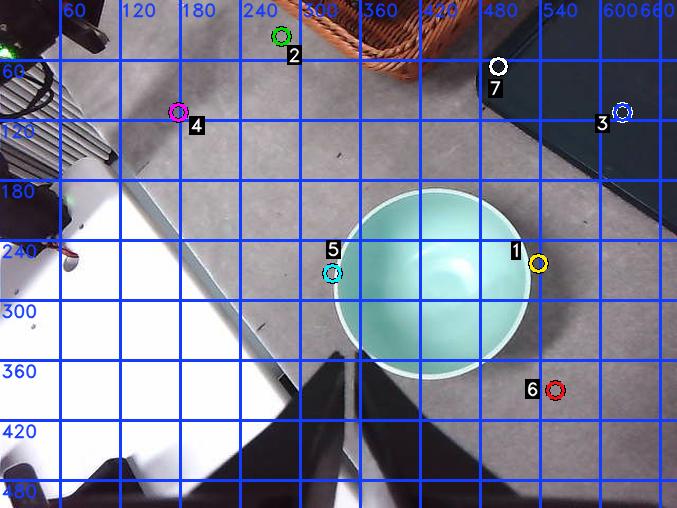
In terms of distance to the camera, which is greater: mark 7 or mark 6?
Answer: mark 7
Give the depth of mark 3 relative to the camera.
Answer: 335 millimeters
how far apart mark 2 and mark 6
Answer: 397 millimeters
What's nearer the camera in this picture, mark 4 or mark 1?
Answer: mark 1
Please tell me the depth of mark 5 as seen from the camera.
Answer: 374 millimeters
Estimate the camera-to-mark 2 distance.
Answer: 472 millimeters
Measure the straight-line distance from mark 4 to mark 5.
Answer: 252 millimeters
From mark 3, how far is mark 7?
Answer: 98 millimeters
